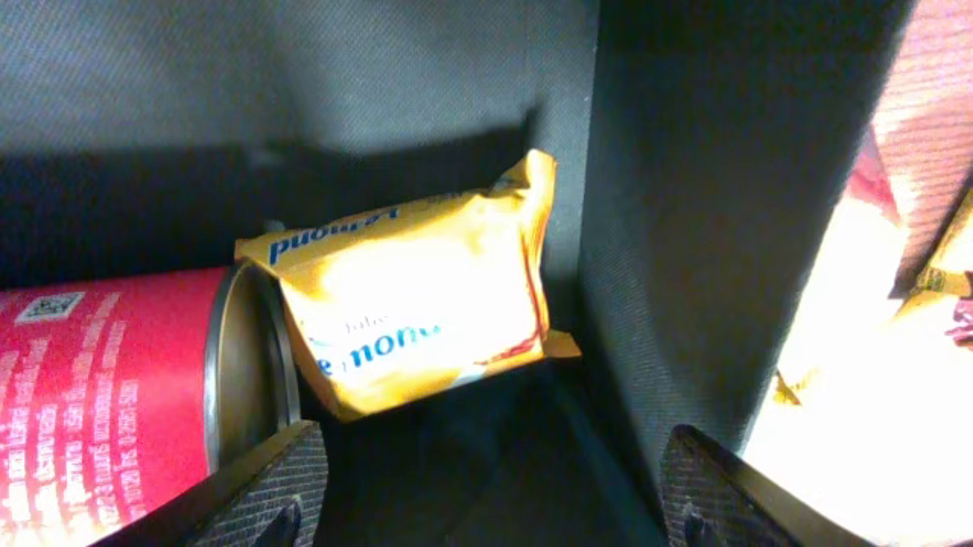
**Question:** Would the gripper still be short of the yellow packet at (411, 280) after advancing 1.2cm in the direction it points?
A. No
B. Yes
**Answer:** B

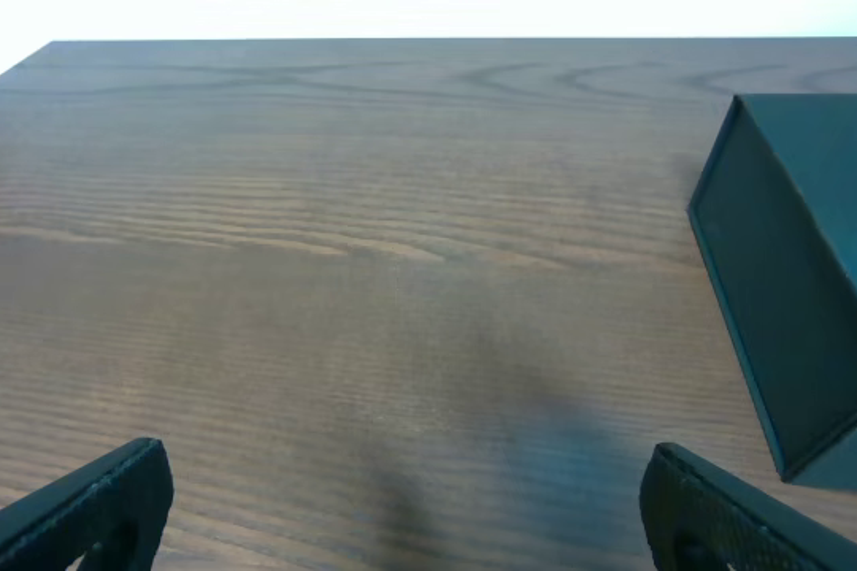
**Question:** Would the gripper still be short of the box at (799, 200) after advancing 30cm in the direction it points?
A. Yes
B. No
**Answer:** B

